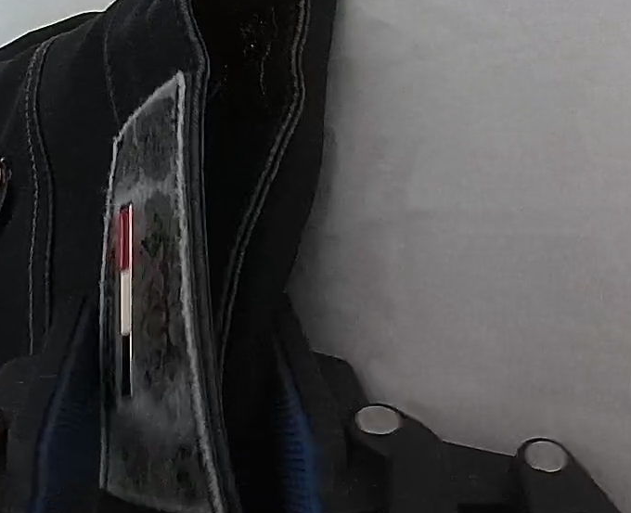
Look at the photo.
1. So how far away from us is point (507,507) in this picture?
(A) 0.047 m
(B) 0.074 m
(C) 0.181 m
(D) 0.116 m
B
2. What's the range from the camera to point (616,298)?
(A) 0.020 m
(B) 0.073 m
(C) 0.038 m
B
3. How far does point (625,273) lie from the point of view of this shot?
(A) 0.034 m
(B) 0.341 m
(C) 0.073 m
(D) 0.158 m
C
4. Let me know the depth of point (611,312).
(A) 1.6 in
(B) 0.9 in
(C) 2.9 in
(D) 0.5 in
C
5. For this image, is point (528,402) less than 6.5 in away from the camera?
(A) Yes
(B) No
A
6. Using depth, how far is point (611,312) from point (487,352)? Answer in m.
0.020 m
